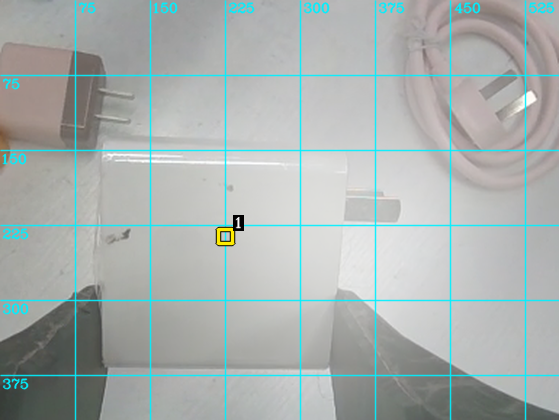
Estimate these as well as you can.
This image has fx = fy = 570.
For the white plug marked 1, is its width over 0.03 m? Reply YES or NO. YES
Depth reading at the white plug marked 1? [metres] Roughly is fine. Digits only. 0.13
